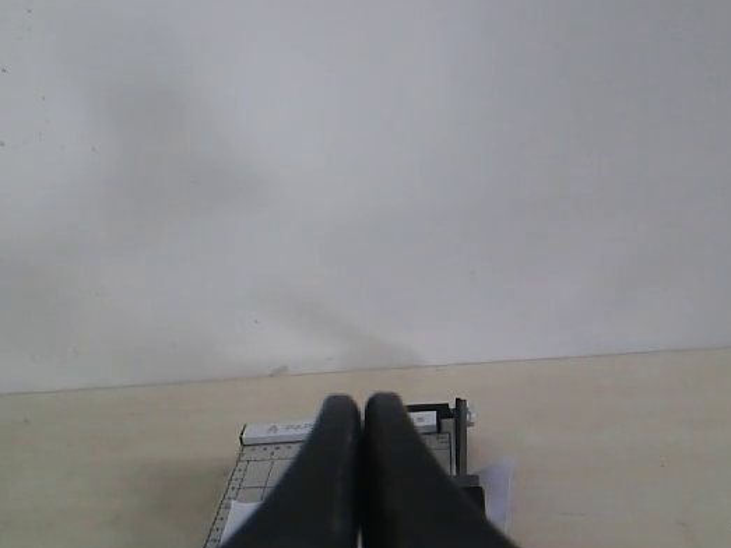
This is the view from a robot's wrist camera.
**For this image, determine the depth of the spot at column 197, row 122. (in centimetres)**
62.5 cm

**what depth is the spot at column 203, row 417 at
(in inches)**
27.3 in

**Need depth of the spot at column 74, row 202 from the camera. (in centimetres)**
67.9 cm

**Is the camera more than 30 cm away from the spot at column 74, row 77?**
Yes

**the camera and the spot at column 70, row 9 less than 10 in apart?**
No

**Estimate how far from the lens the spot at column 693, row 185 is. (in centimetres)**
59.8 cm

